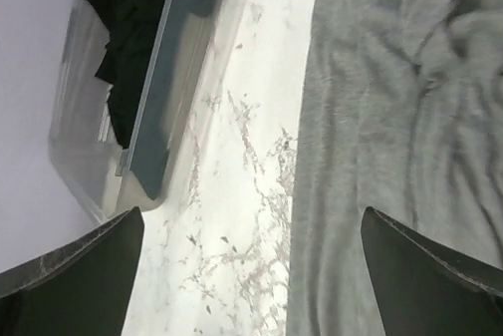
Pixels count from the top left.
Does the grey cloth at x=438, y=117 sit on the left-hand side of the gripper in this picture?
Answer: no
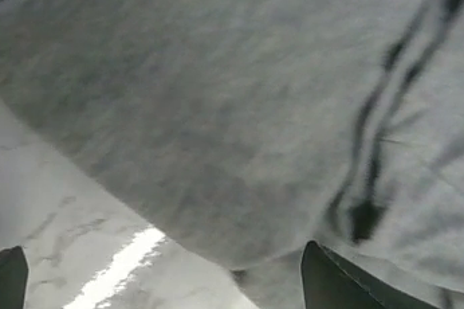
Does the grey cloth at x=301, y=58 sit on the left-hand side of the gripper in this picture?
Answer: no
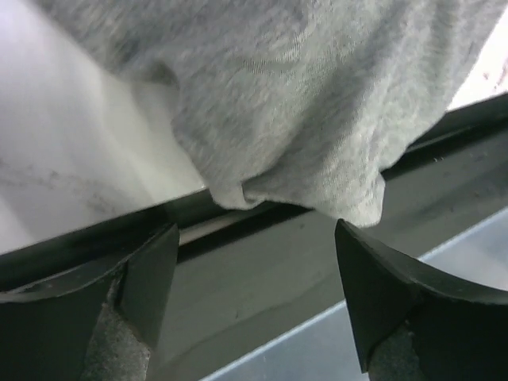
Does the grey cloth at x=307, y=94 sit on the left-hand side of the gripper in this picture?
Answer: no
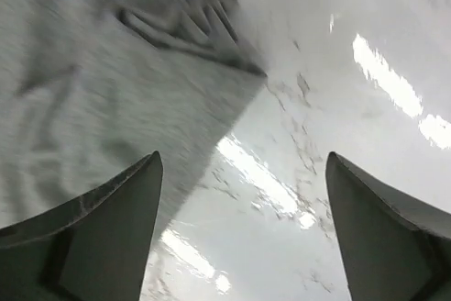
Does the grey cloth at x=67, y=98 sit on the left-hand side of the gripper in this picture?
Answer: yes
